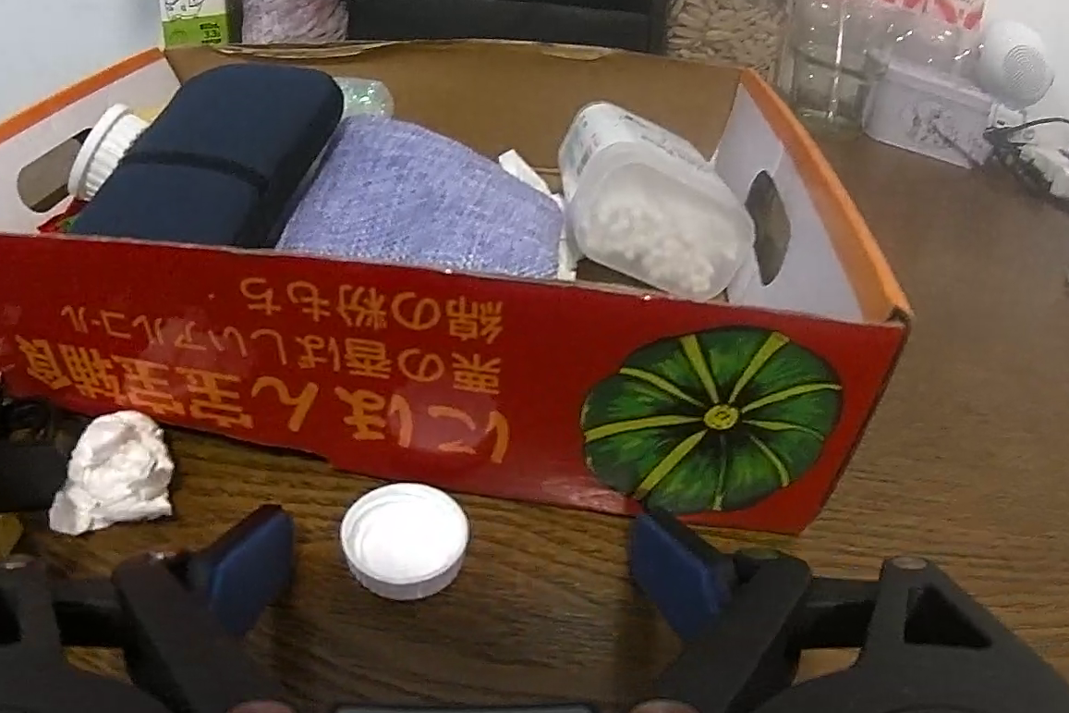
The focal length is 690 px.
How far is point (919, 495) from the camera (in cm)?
17.6
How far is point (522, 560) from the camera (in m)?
0.165
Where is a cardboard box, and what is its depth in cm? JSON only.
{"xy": [605, 398], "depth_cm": 14.8}
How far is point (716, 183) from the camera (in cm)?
24.4
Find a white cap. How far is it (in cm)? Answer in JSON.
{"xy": [406, 535], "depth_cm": 15.8}
